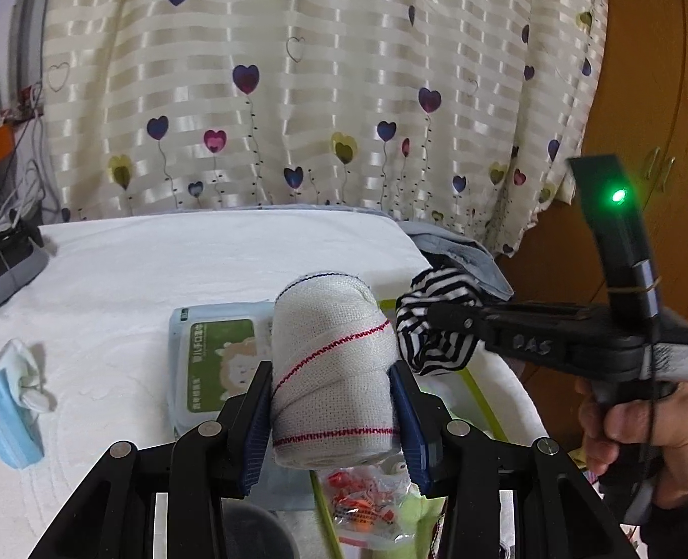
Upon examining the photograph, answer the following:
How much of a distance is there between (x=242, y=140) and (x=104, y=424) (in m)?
0.576

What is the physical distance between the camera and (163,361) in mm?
244

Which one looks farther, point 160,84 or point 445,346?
point 160,84

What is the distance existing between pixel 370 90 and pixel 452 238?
390mm

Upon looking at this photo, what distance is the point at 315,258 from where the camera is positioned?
1.326ft

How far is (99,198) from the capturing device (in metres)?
0.452

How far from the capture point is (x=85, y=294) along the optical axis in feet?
0.907

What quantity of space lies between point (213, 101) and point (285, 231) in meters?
0.331

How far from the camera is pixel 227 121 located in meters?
0.538

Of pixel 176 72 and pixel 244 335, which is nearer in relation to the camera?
pixel 244 335

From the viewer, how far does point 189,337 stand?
20.1cm

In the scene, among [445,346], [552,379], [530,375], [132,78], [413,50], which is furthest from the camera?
[530,375]

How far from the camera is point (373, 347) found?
4.07 inches

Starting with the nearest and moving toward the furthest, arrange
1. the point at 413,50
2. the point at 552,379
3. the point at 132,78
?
the point at 132,78, the point at 413,50, the point at 552,379

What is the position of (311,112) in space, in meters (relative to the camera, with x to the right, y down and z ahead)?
(-0.062, -0.337, 0.560)

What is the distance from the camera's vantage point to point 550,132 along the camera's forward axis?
2.116ft

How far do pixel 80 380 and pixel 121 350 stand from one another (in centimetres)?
5.6

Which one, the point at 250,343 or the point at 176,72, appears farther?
the point at 176,72

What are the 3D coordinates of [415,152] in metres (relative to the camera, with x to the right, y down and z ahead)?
(0.185, -0.327, 0.737)

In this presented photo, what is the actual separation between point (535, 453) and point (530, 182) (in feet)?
2.986

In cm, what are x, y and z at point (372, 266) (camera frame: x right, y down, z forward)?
(3.8, -1.7, 41.5)

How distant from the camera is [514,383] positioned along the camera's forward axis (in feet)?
0.967

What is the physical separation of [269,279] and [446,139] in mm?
616
